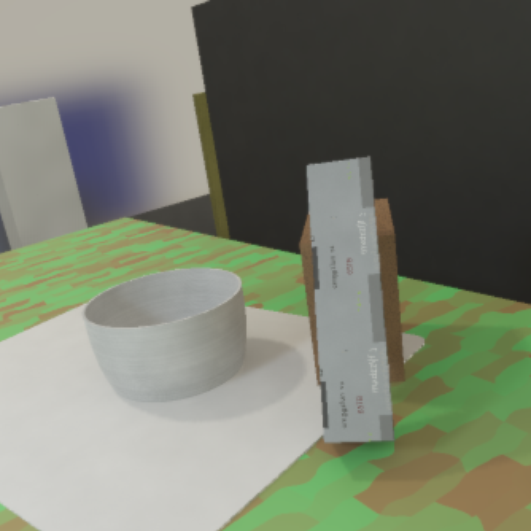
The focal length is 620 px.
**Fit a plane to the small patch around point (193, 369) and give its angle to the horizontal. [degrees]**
81 deg

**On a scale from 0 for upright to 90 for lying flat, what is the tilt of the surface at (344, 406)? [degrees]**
33 deg

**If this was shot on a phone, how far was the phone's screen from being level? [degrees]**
72 deg

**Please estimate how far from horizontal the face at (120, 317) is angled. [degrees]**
86 deg

